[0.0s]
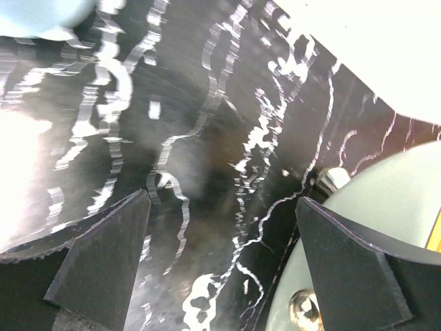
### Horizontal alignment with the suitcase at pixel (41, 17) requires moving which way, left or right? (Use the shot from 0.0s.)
That's left.

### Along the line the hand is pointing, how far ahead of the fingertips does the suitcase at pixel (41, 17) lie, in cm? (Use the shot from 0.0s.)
I'd say 3.6 cm.

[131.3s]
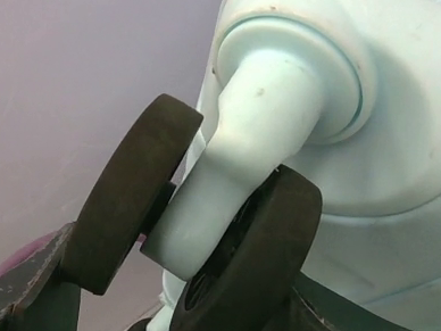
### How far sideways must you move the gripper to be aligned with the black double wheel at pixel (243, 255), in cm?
Around 2.0 cm to the right.

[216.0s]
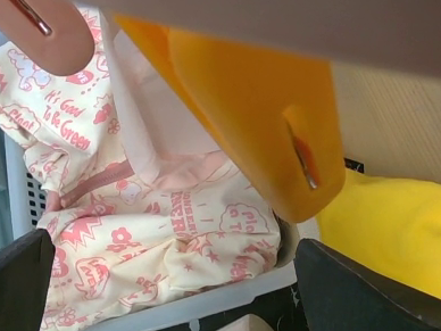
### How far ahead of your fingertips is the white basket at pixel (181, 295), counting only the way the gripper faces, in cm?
Approximately 8.8 cm.

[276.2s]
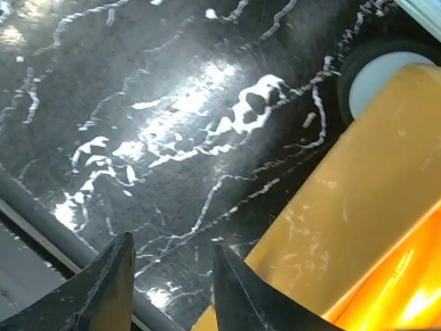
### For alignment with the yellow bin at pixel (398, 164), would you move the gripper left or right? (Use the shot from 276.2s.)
Confirmed: right.

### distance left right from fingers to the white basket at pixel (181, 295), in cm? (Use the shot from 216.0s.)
Something like 0.8 cm to the right.

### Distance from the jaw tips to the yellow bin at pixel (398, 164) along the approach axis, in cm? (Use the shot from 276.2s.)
The yellow bin at pixel (398, 164) is 1.5 cm ahead.

